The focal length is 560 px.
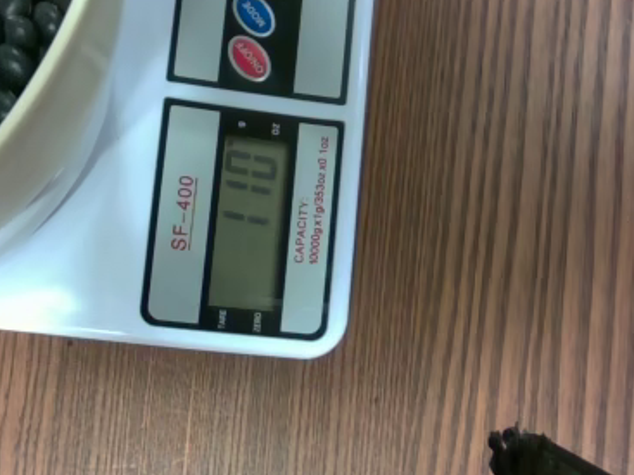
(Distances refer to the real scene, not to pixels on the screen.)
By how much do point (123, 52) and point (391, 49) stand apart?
88 mm

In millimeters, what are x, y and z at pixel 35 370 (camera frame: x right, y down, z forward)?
(-92, 43, 171)

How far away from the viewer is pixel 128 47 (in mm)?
163

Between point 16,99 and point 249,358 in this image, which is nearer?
point 16,99

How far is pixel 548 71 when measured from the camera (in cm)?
20.1

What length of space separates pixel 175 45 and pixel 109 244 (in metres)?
0.062

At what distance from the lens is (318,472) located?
0.179 m

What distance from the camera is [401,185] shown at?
0.627ft

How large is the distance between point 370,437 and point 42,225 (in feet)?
0.398

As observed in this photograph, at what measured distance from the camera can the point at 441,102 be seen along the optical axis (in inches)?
7.70

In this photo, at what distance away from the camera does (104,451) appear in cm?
17.1

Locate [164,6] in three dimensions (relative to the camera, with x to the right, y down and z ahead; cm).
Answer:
(-4.6, -6.9, 16.6)

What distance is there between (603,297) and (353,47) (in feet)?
0.380

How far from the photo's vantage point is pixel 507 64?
200mm

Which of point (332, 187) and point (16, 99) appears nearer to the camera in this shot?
point (16, 99)

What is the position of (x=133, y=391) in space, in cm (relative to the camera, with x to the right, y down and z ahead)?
(-5.9, 5.0, 17.4)

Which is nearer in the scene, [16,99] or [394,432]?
[16,99]

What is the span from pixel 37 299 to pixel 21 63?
0.065m

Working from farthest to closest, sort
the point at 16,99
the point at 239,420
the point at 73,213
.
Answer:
the point at 239,420
the point at 73,213
the point at 16,99

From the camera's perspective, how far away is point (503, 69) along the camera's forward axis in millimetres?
199

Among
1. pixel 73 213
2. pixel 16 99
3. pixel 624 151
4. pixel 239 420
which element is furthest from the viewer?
pixel 624 151

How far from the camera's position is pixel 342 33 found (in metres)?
0.179

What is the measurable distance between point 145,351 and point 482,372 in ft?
0.360
